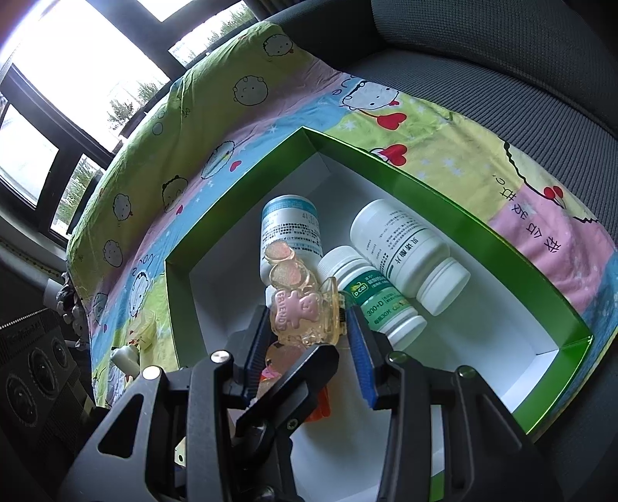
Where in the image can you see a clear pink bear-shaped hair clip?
(301, 309)

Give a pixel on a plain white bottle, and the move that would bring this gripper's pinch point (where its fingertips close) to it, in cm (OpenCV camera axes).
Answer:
[406, 251], offset (5.6, -3.7, 0.4)

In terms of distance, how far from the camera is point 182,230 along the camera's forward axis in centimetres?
38.8

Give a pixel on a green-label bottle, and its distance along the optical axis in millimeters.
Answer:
[375, 301], 135 millimeters

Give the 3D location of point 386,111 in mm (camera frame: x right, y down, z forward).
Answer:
(107, -200, 281)

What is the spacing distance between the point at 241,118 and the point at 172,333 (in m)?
0.460

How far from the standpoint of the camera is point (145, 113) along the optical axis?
2.898 feet

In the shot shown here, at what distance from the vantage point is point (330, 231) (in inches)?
8.84

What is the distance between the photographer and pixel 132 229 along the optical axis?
0.506 metres

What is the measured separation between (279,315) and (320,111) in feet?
1.164

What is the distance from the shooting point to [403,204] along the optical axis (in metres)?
0.159

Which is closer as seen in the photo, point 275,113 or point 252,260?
point 252,260

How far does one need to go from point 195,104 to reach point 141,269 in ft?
1.299

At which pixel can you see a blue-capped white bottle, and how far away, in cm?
[290,232], 18.0 cm

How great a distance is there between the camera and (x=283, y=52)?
0.393 m

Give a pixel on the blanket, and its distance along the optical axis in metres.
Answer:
[232, 116], 0.445 metres

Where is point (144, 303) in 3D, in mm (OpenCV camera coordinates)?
(-312, 96, 360)

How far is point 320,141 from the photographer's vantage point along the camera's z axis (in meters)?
0.201

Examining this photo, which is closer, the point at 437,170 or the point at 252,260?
the point at 437,170

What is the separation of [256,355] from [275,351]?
0.039 m

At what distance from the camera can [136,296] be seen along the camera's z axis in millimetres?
385

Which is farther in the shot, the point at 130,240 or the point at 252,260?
the point at 130,240
